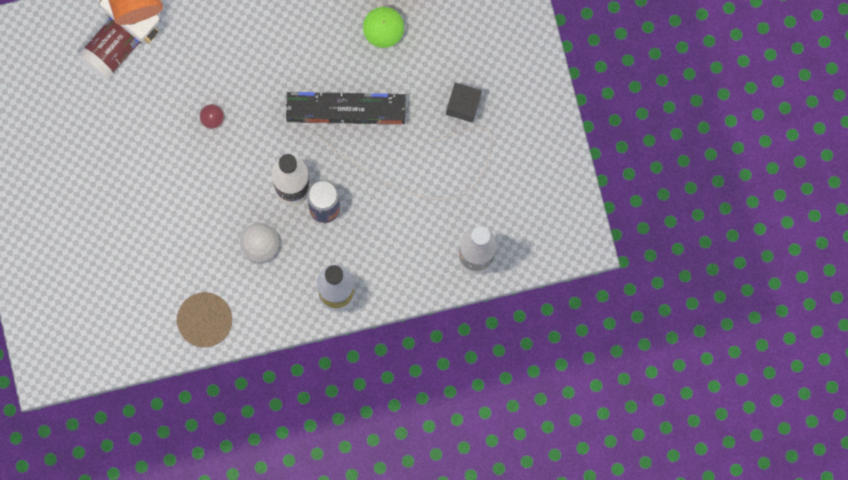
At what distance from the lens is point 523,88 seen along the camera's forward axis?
14.353 ft

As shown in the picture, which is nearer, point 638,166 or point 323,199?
point 323,199

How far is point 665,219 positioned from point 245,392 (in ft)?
3.11

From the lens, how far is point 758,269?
5.28 metres

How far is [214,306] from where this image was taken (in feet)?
14.11

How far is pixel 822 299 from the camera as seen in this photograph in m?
5.28

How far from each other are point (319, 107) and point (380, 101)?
0.344 ft

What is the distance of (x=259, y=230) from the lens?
426.4 cm

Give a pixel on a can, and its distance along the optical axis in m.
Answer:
[323, 201], 4.201 m

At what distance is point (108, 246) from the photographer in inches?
170.04

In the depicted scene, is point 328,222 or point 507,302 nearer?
point 328,222

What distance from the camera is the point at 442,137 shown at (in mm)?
4355

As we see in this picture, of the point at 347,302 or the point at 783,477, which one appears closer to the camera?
the point at 347,302

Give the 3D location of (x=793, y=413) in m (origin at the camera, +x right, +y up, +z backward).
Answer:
(0.765, -0.359, -5.236)

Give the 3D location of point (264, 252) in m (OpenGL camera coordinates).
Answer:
(-0.269, -0.021, -4.264)

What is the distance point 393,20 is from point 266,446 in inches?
48.11

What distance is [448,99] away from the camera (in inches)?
172.03

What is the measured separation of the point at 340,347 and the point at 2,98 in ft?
3.75
